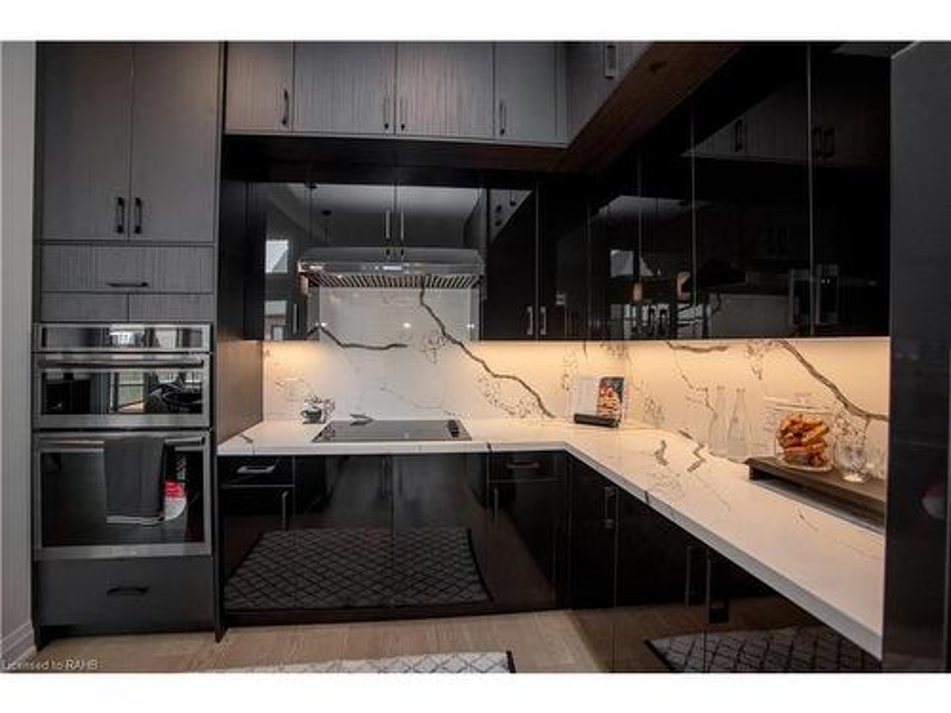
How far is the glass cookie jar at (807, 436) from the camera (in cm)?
147.8
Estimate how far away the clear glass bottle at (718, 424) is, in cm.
194.1
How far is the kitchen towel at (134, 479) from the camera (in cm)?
191.6
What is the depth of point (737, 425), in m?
1.849
